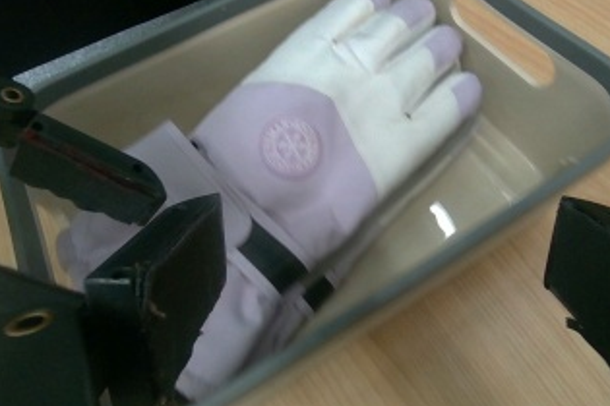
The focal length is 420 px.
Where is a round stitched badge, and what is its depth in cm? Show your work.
Pixel: (289, 142)
Endpoints: (260, 146), (320, 146)
Apparent size = 320 − 260 = 60 px
True size ≈ 2.9 cm
Depth = focal length × true size ÷ apparent size = 420 × 2.9 ÷ 60 = 20.3 cm
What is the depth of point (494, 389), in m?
0.210
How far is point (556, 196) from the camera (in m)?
0.173
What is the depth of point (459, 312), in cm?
23.0
